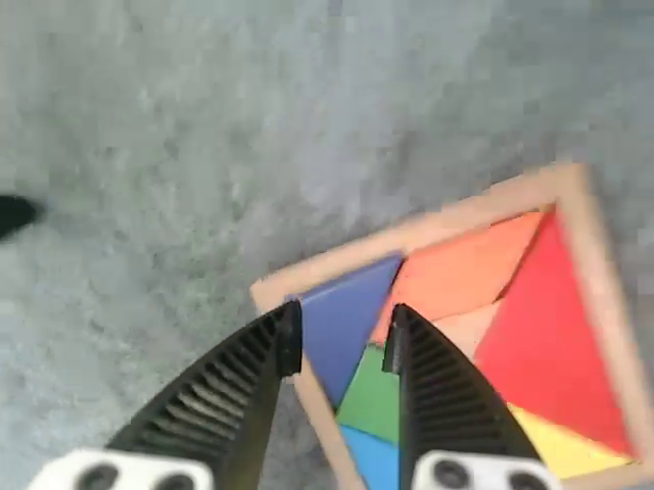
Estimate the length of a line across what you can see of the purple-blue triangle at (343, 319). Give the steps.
Real size ≈ 2.9 cm
Opposite edges: (301, 301), (370, 332)
Size in pixels = √((370 − 301)² + (332 − 301)²) = 76 px
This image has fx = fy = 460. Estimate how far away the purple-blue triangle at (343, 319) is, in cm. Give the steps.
Depth = focal length × real size ÷ size in pixels = 460 × 2.9 ÷ 76 = 17.6 cm
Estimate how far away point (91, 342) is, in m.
0.21
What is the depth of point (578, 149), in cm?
15.5
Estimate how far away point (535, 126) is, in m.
0.16
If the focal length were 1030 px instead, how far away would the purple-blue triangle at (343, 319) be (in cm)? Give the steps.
Depth = focal length × real size ÷ size in pixels = 1030 × 2.9 ÷ 76 = 39.3 cm
